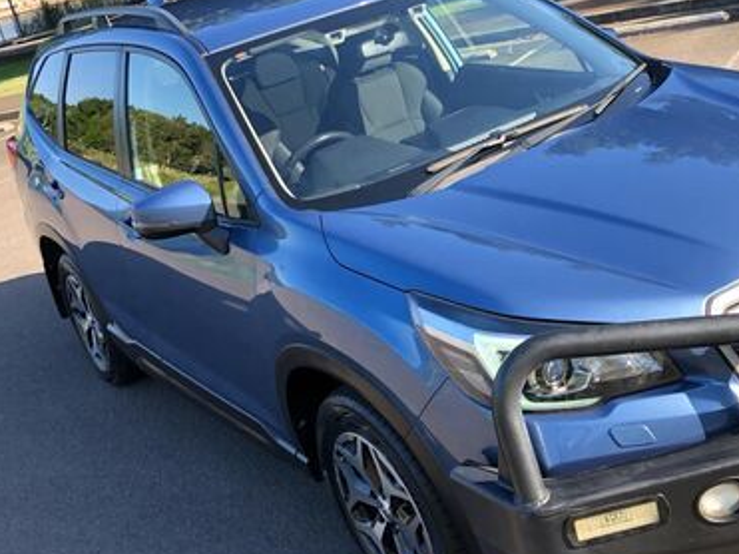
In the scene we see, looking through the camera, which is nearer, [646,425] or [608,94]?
[646,425]

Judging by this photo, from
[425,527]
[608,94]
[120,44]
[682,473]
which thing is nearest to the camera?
[682,473]

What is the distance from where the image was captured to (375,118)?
12.9 ft

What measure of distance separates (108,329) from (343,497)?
7.54ft

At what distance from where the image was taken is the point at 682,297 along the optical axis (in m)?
2.64

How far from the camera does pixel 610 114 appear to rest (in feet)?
12.2

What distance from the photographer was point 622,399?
265cm

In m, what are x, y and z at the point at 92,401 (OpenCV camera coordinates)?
(-1.44, 0.65, 5.85)

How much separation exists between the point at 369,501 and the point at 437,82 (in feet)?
5.27

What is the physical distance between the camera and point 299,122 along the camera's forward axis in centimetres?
391

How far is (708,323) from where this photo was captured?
2.47 meters

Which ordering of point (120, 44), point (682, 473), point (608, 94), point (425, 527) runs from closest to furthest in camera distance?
1. point (682, 473)
2. point (425, 527)
3. point (608, 94)
4. point (120, 44)

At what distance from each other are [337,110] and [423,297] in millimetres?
1257

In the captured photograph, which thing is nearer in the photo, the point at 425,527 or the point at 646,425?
the point at 646,425

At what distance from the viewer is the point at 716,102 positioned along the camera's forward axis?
3.69 meters

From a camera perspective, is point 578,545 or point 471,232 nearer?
point 578,545

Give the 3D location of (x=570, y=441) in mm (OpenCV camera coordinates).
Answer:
(491, 401, 2634)

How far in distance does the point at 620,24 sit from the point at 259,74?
29.6 ft

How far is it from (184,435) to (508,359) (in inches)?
117

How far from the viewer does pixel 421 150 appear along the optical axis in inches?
148

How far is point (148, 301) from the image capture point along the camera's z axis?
15.4ft

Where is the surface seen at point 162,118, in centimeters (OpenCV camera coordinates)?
(-82, -63, 436)

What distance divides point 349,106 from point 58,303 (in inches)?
124
